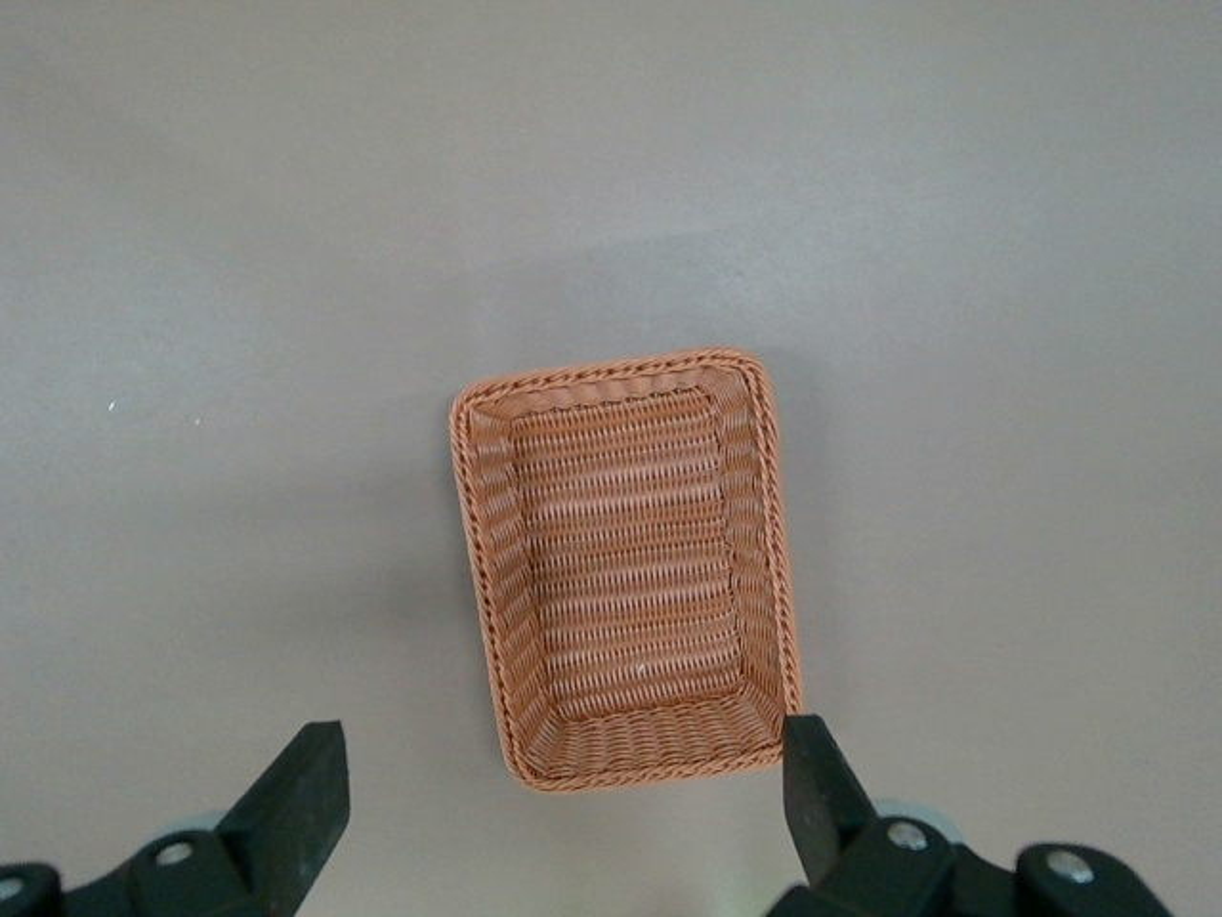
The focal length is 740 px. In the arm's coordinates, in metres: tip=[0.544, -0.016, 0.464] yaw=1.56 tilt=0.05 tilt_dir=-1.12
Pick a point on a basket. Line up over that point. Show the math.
Basket: pixel (621, 482)
Where the gripper would land: (619, 462)
Offset right in the picture ≈ 0.002 m
Offset up in the picture ≈ -0.016 m
Picture right, in the arm's axes = (cos(yaw), sin(yaw)) = (cos(1.56), sin(1.56)) = (0.011, 1.000)
Picture up, in the arm's axes = (-sin(yaw), cos(yaw)) = (-1.000, 0.011)
Move = offset right × picture right + offset up × picture up = 0.002 × (0.011, 1.000) + (-0.016) × (-1.000, 0.011) = (0.016, 0.002) m
Target = tip + move = (0.544, -0.016) + (0.016, 0.002) = (0.560, -0.014) m
Distance to move = √(0.016² + 0.002²) = 0.016 m
Lined up already (within 0.02 m)? 0.016 < 0.02, so yes
